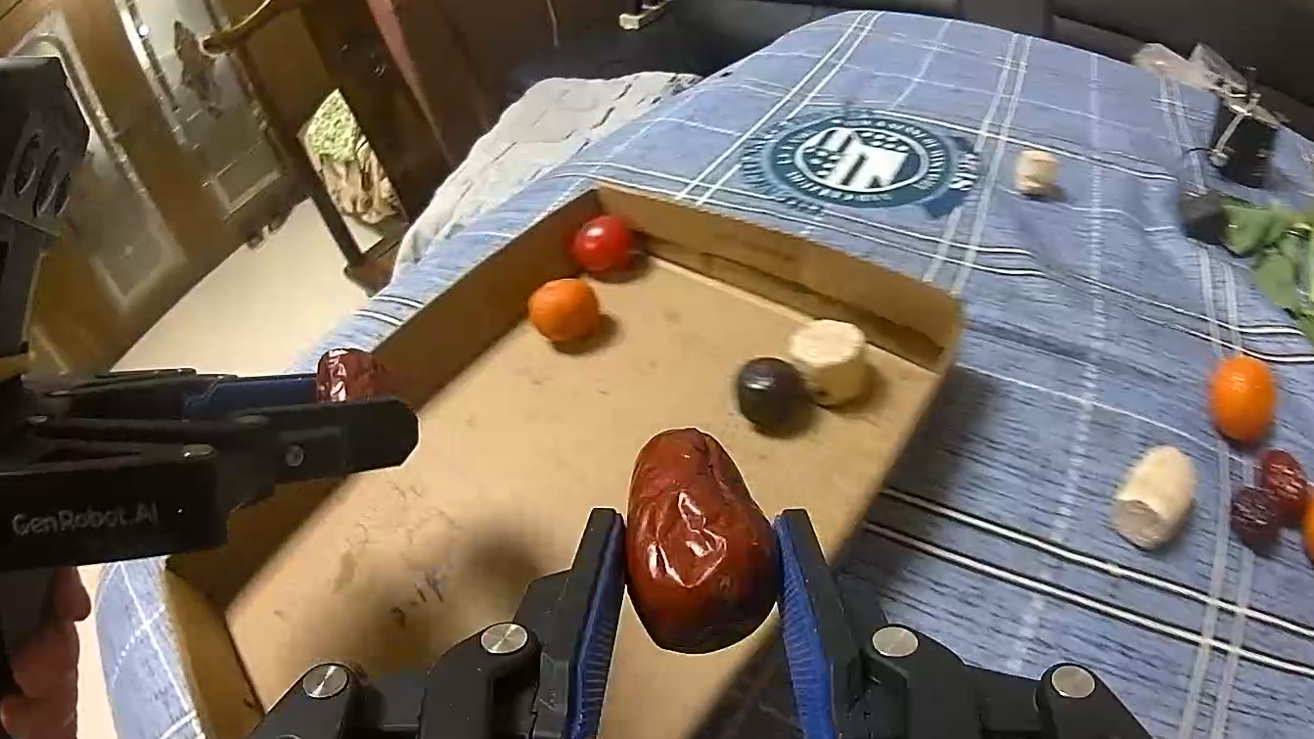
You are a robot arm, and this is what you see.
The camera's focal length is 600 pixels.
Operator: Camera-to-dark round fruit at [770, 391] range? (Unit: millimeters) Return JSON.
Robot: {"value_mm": 213}
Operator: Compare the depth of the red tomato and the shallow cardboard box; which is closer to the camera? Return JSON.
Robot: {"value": "shallow cardboard box"}
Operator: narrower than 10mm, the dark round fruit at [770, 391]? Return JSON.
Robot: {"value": false}
